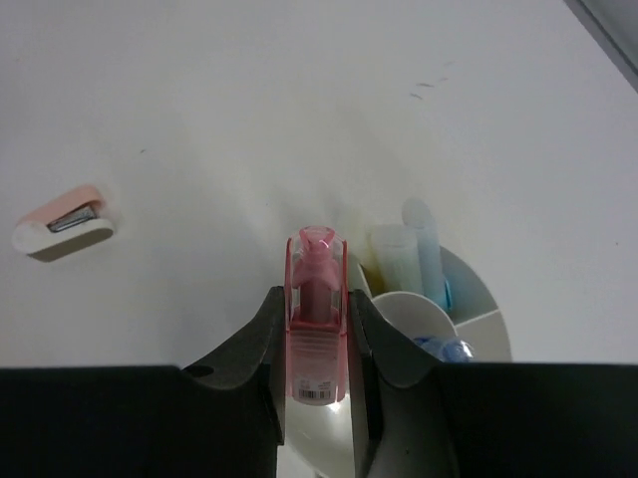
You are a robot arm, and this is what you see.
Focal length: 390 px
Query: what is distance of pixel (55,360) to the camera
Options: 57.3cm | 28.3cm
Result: 28.3cm
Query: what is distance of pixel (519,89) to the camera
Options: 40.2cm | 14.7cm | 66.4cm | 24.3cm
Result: 40.2cm
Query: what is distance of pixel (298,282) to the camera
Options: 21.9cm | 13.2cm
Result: 13.2cm
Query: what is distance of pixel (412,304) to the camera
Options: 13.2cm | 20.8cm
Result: 20.8cm
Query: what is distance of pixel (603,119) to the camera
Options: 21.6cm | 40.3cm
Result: 40.3cm
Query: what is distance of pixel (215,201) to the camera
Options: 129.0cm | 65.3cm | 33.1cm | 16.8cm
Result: 33.1cm
